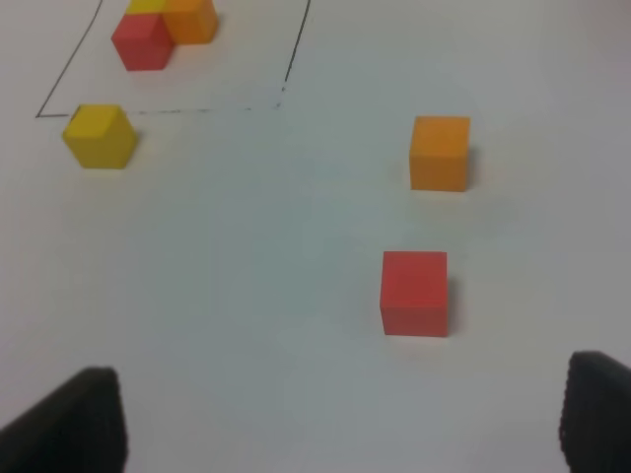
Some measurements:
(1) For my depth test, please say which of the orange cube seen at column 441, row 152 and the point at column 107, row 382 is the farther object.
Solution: The orange cube seen at column 441, row 152.
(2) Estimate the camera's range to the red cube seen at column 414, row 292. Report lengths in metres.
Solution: 0.366 metres.
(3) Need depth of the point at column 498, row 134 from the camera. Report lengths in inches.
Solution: 19.2 inches.
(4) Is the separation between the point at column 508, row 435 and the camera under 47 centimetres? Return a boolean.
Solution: True
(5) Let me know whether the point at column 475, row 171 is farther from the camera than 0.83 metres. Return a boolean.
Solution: False
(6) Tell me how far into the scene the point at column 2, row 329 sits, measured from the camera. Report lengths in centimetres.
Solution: 44.0 centimetres.
